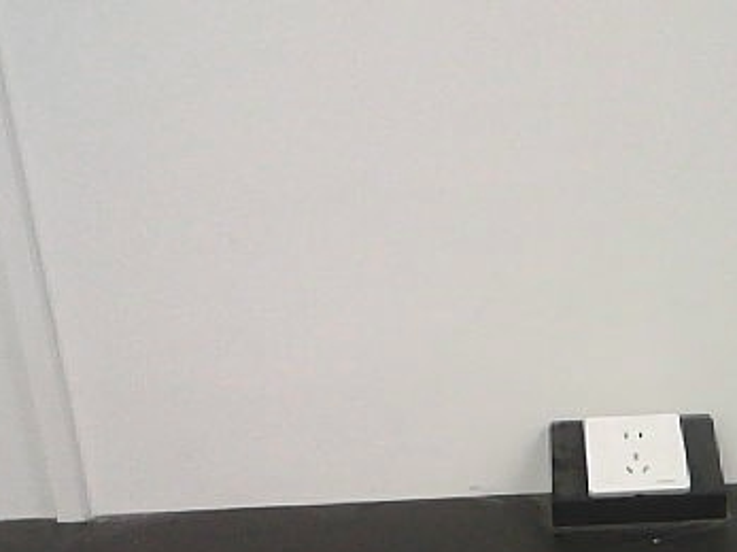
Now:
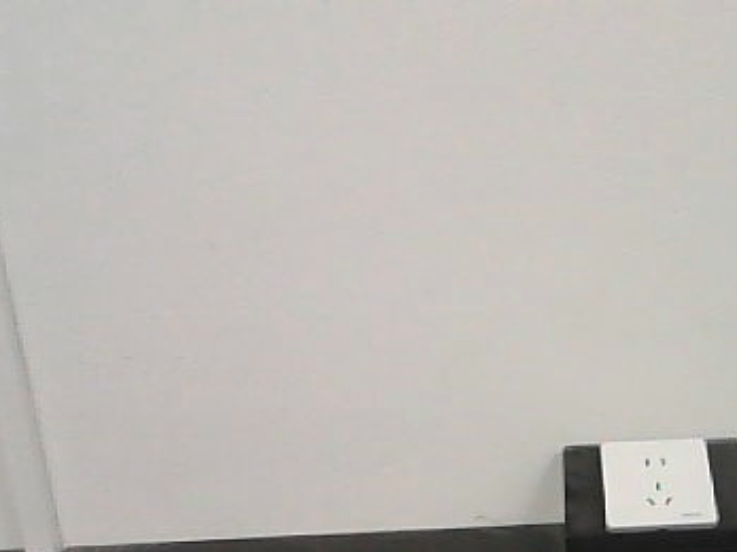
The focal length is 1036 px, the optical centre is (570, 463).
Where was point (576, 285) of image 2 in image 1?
[561, 274]
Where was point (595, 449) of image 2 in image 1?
[579, 424]
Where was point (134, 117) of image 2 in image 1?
[160, 122]
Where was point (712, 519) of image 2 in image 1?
[685, 485]
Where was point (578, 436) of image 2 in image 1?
[563, 411]
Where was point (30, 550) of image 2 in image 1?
[62, 519]
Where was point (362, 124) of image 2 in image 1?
[366, 128]
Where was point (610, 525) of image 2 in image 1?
[593, 491]
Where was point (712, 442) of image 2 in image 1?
[686, 417]
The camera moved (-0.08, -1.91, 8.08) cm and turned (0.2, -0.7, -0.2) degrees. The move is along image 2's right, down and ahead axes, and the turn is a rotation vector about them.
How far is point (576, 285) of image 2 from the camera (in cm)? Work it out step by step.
Same point in image 1: (561, 274)
Lens distortion: small
Without the rotation = (561, 274) rotated by (-0.2, 0.7, 0.2) degrees = (574, 278)
Shift in y = 278 - 285 = -7 px, too small to triangulate
Estimated depth ~ 79.8 cm
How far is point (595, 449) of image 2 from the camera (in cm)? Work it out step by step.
Same point in image 1: (579, 424)
Lens distortion: small
Without the rotation = (579, 424) rotated by (-0.2, 0.7, 0.2) degrees = (592, 428)
Shift in y = 428 - 449 = -21 px
Pixels from centre = 428 - 463 = -35 px
Depth = (focal length * move down - pixels from centre * move ahead) / shift = (1036 * (-1.91) - (-35) * 8.08) / (-21) = (-1978.76 - (-282.8)) / (-21) = -1695.96 / (-21) = 80.8 cm
